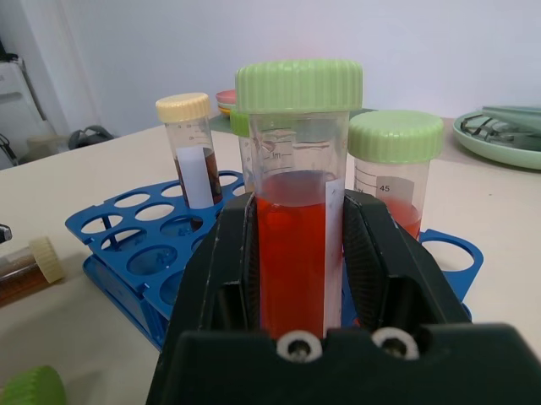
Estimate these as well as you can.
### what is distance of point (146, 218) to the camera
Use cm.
25.1

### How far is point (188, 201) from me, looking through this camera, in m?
0.230

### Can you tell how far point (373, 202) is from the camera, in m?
0.097

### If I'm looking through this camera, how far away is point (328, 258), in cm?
10.0

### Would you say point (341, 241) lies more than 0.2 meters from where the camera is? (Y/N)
N

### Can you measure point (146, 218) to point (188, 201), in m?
0.044

